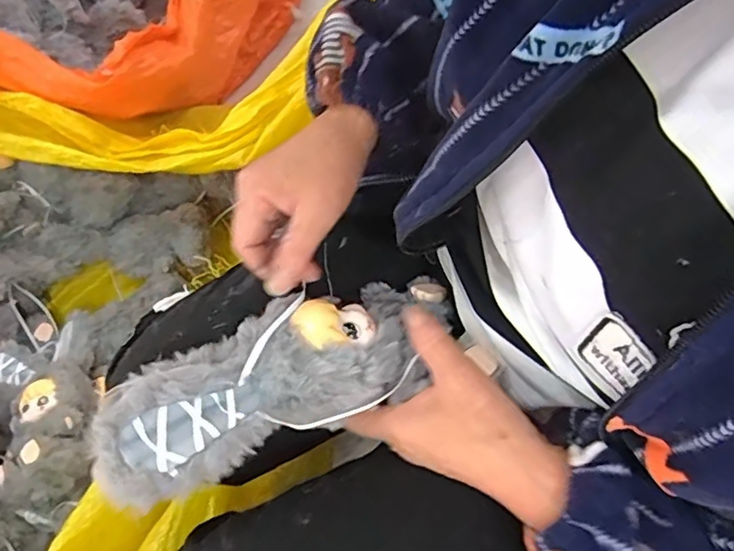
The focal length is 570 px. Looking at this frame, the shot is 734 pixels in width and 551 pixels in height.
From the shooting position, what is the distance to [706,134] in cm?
19.6

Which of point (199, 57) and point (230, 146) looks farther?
point (199, 57)

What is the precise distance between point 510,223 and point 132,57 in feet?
1.889

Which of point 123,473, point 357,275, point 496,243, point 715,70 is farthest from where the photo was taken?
point 357,275

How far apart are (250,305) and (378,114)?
15.3 cm

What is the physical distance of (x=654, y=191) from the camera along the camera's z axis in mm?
211

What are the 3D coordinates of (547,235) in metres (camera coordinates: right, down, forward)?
(0.080, -0.018, 0.254)

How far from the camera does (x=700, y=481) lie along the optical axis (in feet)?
0.704

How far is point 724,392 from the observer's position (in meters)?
0.186

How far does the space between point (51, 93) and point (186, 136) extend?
0.509 ft

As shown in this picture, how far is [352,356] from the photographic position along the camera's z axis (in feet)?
1.053

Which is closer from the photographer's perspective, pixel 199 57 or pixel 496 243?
pixel 496 243

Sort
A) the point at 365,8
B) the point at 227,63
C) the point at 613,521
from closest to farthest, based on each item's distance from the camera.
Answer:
the point at 613,521 → the point at 365,8 → the point at 227,63

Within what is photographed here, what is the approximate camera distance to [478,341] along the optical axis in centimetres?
34.5

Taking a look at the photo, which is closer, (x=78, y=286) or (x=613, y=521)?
(x=613, y=521)

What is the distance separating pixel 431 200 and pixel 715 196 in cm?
12.8

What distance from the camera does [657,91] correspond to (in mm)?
211

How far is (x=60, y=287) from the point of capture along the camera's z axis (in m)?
0.805

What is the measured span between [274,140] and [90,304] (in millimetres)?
385

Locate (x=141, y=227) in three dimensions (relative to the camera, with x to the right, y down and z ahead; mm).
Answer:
(-310, -66, 787)

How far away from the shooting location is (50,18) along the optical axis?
0.808 m

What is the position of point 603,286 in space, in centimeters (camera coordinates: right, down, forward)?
(9.3, 0.4, 22.6)

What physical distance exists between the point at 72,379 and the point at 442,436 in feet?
1.664
